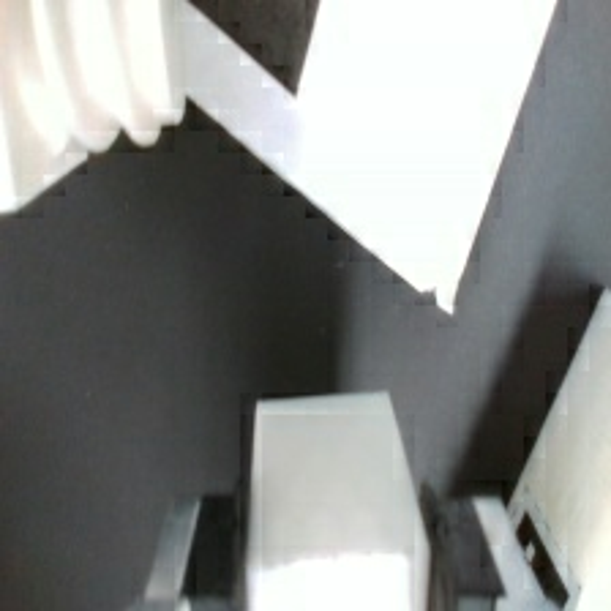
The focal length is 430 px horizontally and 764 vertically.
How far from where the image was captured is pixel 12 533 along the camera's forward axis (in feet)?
0.395

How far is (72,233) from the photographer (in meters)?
0.106

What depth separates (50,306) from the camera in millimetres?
109

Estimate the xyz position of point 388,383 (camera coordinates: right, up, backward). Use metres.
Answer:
(0.022, -0.013, -0.120)

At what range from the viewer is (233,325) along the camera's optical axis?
114 mm

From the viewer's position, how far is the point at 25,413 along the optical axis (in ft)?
0.374

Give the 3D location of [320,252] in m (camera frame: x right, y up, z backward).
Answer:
(0.003, 0.007, -0.112)

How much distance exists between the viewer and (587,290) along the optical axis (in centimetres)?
11.9

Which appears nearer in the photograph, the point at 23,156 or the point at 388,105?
the point at 23,156

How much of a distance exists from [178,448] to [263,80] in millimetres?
60

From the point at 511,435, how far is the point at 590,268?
0.033 m

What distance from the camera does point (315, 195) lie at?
109 mm

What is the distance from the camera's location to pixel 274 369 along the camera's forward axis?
0.383ft

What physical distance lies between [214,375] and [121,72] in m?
0.053

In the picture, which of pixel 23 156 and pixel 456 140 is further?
pixel 456 140

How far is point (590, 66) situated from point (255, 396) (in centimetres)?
9.8

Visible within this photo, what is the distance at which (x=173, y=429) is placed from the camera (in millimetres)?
118

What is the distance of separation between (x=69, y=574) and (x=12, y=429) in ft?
0.093

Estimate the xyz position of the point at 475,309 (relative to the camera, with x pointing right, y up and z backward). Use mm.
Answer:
(45, -1, -117)

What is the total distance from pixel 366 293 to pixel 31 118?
0.251ft

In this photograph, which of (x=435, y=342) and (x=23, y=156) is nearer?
(x=23, y=156)
